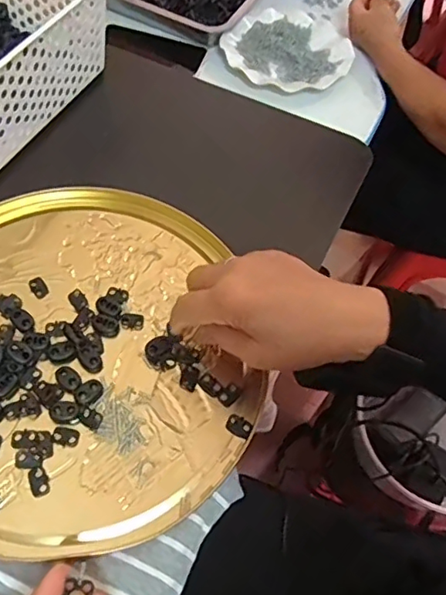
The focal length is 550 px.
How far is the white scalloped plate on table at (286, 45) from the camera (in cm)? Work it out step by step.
Endpoints: (221, 36), (350, 67)
Physical size: about 19.3 cm
Size in pixels = sqrt((350 - 221)^2 + (67 - 36)^2) = 133 px
Depth = focal length * physical size / size in pixels = 550 * 19.3 / 133 = 79.8 cm
